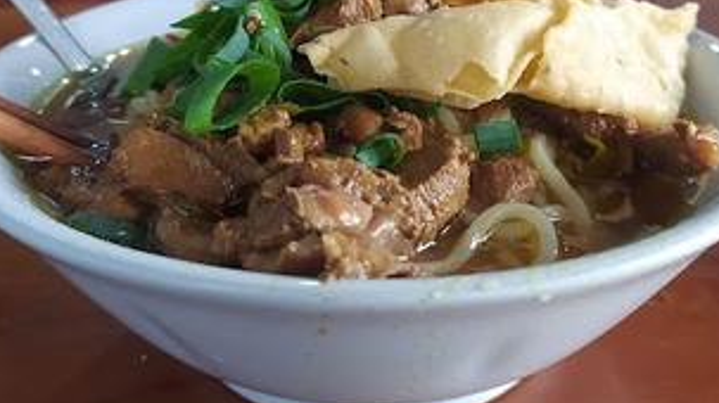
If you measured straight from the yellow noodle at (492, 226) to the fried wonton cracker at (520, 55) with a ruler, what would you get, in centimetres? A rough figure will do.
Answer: approximately 4 cm
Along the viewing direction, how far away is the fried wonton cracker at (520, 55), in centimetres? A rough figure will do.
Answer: approximately 29 cm
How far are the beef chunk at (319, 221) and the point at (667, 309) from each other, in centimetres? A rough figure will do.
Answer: approximately 10 cm
